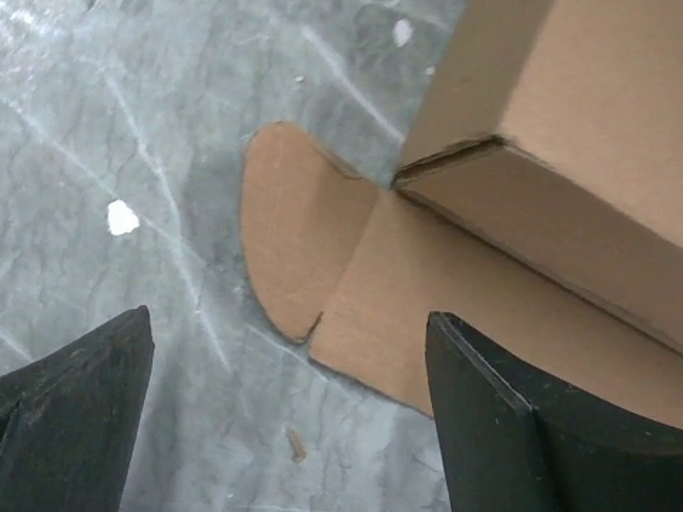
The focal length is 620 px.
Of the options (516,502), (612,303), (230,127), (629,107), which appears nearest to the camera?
(516,502)

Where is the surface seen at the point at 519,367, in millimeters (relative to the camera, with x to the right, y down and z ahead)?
(30, 19, 107)

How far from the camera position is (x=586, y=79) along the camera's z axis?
14.1 centimetres

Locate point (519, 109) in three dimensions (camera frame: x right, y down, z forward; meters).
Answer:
(0.038, -0.032, 0.136)

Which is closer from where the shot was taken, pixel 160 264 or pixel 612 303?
pixel 160 264

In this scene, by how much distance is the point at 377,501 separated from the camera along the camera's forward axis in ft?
0.67

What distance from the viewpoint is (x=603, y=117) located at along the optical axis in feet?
0.47

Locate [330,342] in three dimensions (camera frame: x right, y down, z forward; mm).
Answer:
(-4, 28, 197)

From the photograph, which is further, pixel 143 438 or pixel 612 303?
pixel 612 303

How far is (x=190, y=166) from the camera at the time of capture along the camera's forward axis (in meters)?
0.18

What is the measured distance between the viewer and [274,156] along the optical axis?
189 mm

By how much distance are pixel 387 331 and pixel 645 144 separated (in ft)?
0.31

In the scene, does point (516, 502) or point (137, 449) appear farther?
point (137, 449)

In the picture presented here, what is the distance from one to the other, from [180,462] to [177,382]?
0.03m

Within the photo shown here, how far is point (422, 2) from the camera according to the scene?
20.3cm

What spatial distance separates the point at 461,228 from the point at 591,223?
0.06 m

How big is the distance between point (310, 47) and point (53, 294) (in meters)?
0.11

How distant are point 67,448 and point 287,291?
0.330 feet

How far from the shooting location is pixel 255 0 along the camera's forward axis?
189 millimetres

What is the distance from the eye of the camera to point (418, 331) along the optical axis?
20.5 cm

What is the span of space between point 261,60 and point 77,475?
0.13 metres

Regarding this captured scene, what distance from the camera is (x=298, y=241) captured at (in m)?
0.19

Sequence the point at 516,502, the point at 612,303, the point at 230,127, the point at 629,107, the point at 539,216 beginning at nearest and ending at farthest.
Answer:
the point at 516,502 → the point at 629,107 → the point at 539,216 → the point at 230,127 → the point at 612,303
